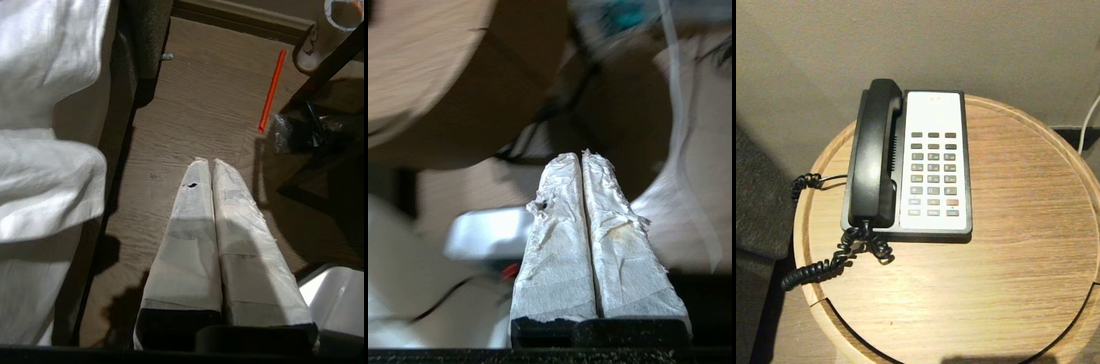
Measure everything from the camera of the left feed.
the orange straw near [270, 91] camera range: 835 mm
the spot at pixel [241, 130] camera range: 810 mm
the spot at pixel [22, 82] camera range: 189 mm
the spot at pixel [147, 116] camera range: 803 mm
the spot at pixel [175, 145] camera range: 793 mm
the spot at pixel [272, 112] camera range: 824 mm
